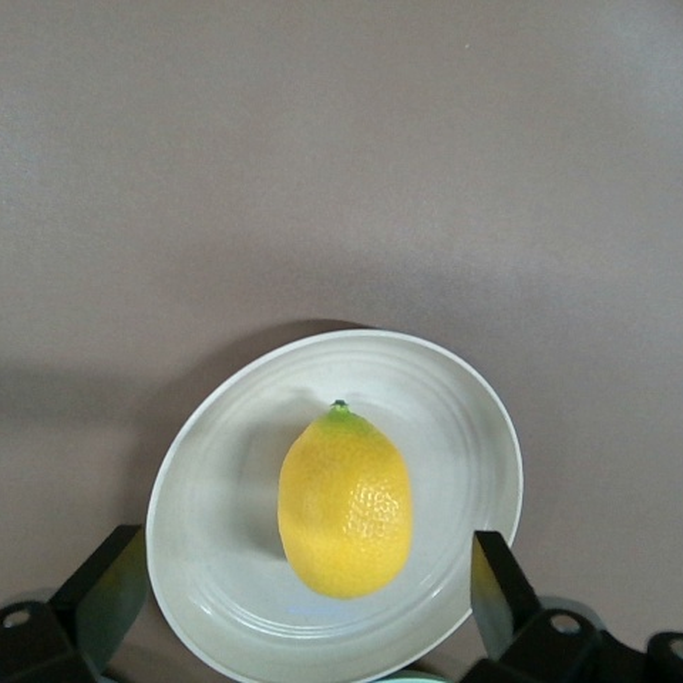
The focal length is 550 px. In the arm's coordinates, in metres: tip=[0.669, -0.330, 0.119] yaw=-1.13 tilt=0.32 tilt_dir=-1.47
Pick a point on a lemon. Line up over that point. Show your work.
Lemon: pixel (345, 504)
Spot straight below the gripper: (253, 433)
Offset right in the image: about 0.029 m
Offset up in the image: about -0.017 m
Image right, in the arm's axes = (cos(yaw), sin(yaw)) = (cos(-1.13), sin(-1.13)) = (0.427, -0.904)
Image up, in the arm's axes = (-sin(yaw), cos(yaw)) = (0.904, 0.427)
Move = offset right * image right + offset up * image up = 0.029 * (0.427, -0.904) + (-0.017) * (0.904, 0.427) = (-0.003, -0.033) m
Goal = tip + move = (0.669, -0.330) + (-0.003, -0.033) = (0.666, -0.363) m
Length of the move = sqrt((-0.003)^2 + (-0.033)^2) = 0.033 m
Lined up to begin with (within 0.02 m)? 0.033 >= 0.02, so no
